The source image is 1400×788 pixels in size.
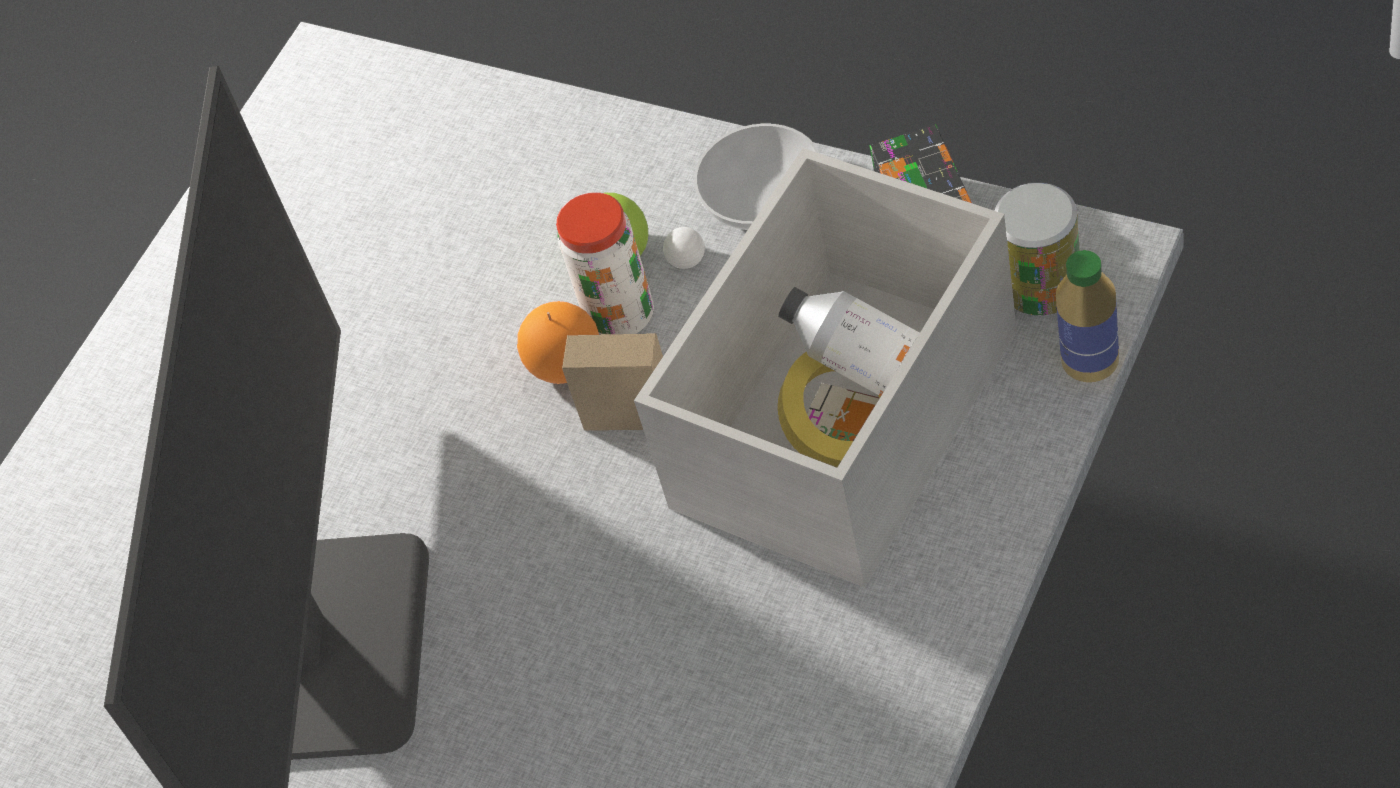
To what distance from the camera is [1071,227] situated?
7.466 ft

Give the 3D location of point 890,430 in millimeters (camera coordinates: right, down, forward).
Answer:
(159, 31, 2146)

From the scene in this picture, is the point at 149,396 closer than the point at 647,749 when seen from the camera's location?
No

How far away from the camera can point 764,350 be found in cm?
234.9

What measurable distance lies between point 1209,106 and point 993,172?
295 millimetres

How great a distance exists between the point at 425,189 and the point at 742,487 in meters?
0.57

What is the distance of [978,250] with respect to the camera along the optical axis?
219.8cm

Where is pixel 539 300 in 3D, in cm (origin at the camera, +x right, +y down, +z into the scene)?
(-15.4, -9.0, 246.5)

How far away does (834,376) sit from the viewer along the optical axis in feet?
7.72

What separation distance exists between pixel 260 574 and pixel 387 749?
0.699ft

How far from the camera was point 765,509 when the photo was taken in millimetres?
2201

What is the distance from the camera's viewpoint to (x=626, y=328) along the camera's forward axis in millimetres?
2404

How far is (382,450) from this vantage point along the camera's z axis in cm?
239.2

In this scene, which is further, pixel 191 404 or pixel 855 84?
pixel 855 84

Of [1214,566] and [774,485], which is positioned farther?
[1214,566]

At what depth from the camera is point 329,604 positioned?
2290mm

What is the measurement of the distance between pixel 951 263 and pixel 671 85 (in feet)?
4.20
